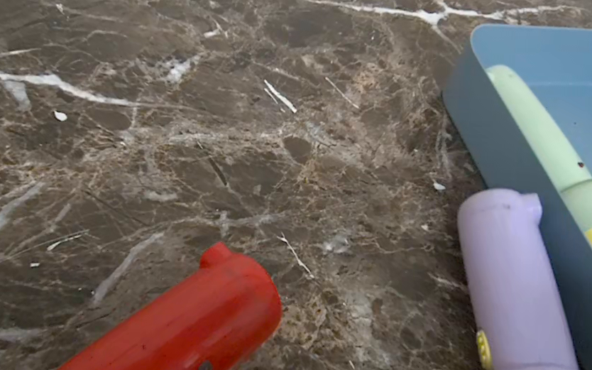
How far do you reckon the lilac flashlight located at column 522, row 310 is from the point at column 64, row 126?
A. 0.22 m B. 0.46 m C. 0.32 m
A
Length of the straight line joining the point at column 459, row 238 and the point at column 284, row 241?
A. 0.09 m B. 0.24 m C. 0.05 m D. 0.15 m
A
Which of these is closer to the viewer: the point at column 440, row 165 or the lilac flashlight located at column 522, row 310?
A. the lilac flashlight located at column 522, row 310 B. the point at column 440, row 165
A
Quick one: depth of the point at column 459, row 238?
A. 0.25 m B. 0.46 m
A
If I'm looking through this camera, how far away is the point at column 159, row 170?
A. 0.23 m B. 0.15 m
A
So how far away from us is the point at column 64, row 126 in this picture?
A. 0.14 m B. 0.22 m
B
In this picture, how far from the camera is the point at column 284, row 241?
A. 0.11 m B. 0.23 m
B
